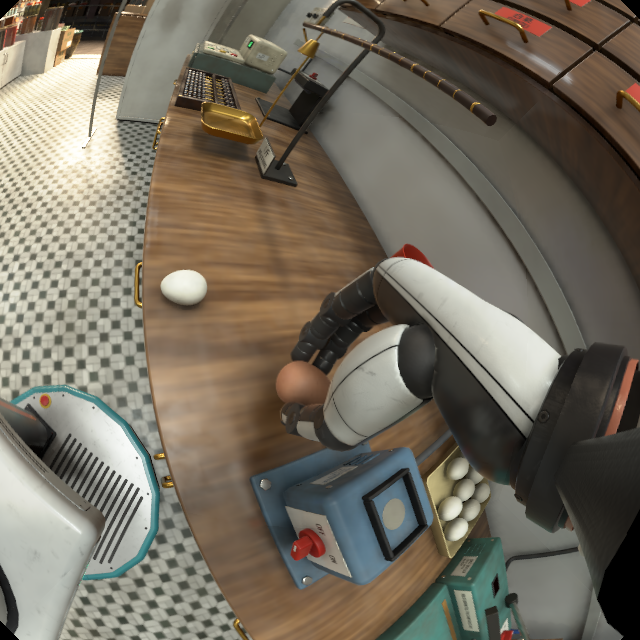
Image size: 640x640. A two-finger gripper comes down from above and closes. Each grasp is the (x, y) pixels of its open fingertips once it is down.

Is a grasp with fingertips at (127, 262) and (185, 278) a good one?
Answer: No

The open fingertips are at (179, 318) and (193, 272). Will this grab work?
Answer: Yes

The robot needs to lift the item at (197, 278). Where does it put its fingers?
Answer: [[153, 287], [210, 297]]

